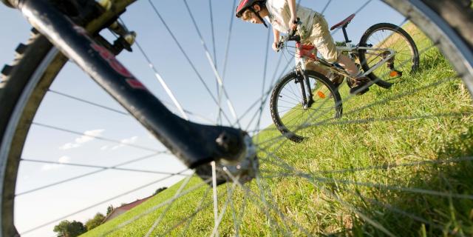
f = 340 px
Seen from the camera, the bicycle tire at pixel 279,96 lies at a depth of 253 centimeters.
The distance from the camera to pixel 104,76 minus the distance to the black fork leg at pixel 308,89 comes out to -155 centimeters.
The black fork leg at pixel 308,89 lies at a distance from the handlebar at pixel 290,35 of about 43 centimeters.
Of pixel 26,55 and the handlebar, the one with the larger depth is the handlebar.
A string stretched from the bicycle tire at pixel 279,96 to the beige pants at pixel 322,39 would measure 60 centimeters.
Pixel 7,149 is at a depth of 120 centimeters.
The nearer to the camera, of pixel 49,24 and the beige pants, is pixel 49,24.
